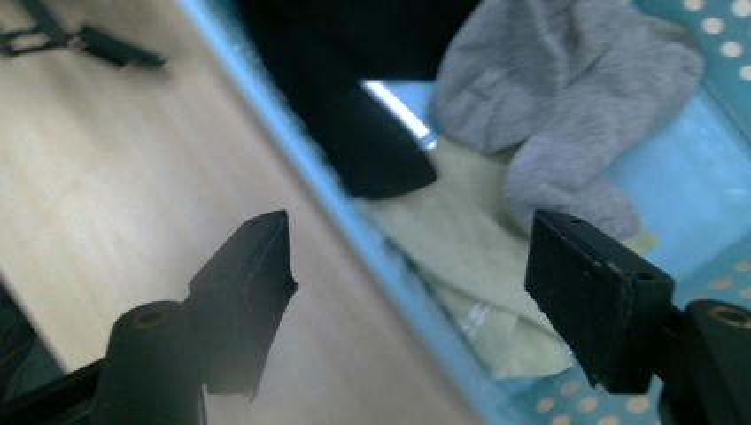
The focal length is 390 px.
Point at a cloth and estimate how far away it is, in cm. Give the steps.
Pixel: (617, 80)
Opposite edges: (444, 64), (637, 142)
Span in the image = sqrt((637 - 444)^2 + (142 - 64)^2) = 208 px
True span: about 10.3 cm
Distance from the camera = focal length * true span / span in the image = 390 * 10.3 / 208 = 19.3 cm
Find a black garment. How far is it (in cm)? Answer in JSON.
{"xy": [332, 43], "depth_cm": 21.3}
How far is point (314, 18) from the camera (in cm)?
21.4
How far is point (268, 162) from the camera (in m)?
0.223
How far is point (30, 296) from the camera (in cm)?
23.0
